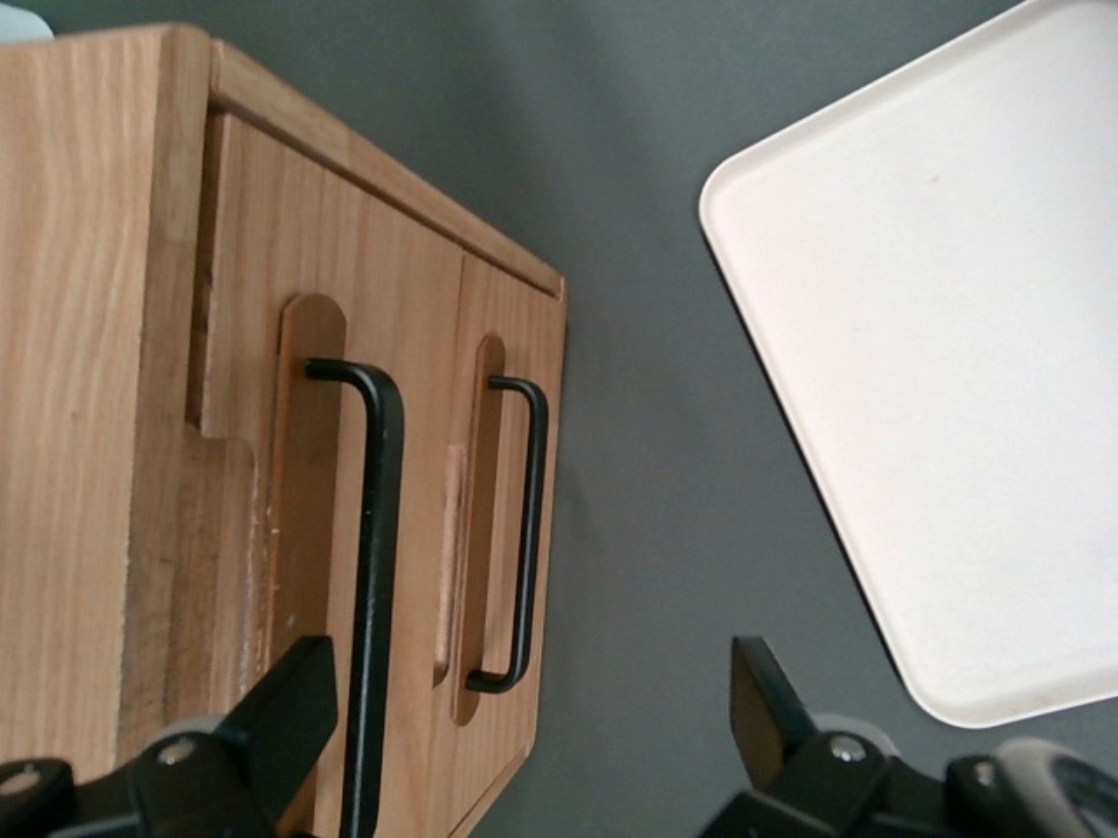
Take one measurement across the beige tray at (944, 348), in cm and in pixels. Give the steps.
Actual size ≈ 39.0 cm
Opposite edges: (908, 63), (908, 692)
Apparent size = 692 - 63 = 629 px
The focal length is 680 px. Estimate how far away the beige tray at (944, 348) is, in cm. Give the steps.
Depth = focal length × actual size / apparent size = 680 × 39.0 / 629 = 42.2 cm
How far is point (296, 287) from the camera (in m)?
0.217
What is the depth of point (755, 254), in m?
0.443
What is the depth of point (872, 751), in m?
0.094
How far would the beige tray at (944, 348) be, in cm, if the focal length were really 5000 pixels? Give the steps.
Depth = focal length × actual size / apparent size = 5000 × 39.0 / 629 = 310.0 cm
